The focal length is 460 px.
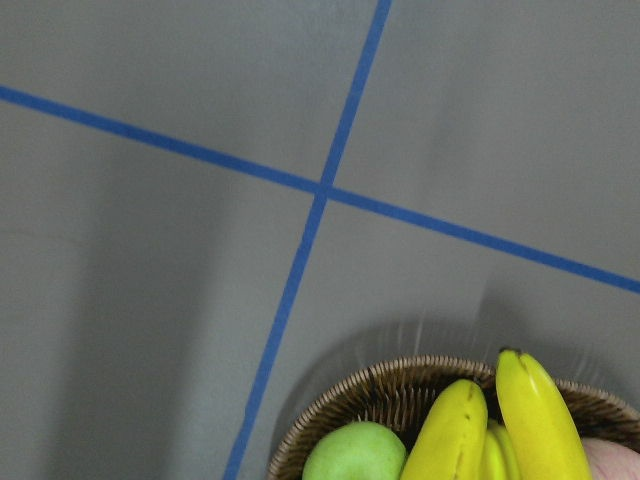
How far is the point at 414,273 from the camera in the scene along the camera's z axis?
0.360 meters

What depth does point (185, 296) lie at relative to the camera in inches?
13.54

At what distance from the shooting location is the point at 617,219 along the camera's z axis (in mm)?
374

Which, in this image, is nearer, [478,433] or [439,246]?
[478,433]

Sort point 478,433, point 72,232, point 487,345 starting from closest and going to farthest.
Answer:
point 478,433, point 72,232, point 487,345

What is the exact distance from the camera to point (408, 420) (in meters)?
0.357

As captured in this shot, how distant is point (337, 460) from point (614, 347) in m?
0.249

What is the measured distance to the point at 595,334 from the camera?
376mm

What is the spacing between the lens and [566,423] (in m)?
0.284

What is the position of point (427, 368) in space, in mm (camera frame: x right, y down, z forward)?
(76, 92, 325)

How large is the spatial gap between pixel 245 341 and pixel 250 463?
95 mm

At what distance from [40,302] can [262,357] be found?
0.166 m

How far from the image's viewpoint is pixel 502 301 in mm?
368

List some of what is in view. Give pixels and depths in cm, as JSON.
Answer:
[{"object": "green apple", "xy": [355, 456], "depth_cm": 30.1}]

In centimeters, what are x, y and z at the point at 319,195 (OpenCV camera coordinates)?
(-0.1, -3.2, 35.0)

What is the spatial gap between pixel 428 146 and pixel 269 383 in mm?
219

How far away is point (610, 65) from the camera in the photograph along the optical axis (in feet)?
1.202

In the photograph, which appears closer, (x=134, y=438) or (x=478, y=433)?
(x=478, y=433)
